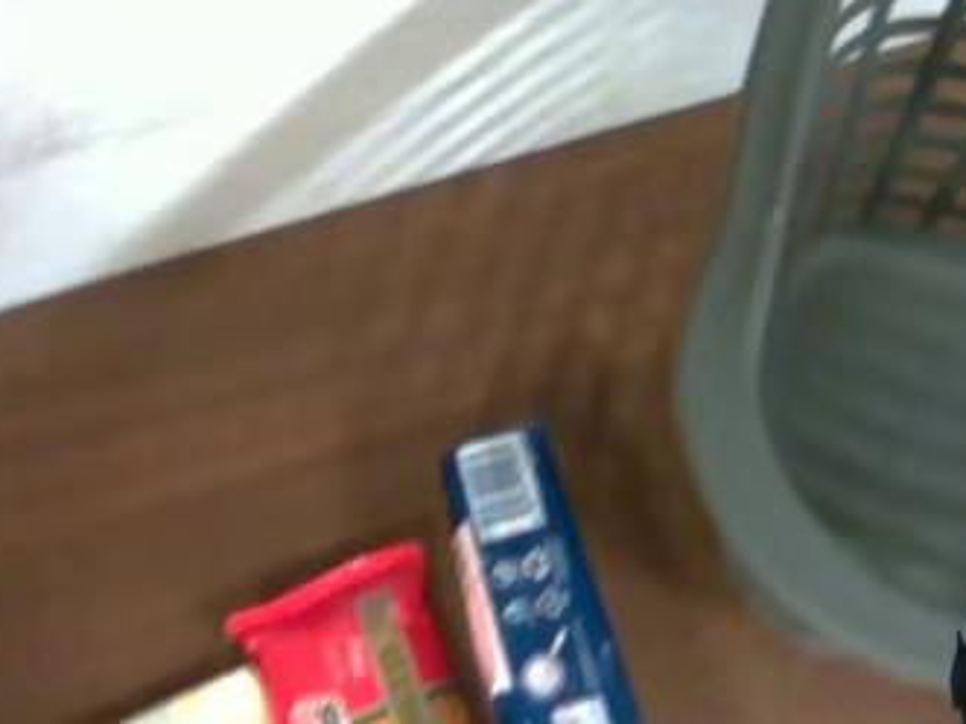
Prompt: my fingertips and the blue box seen at <547, 652>, less than 200 mm apart?
Response: No

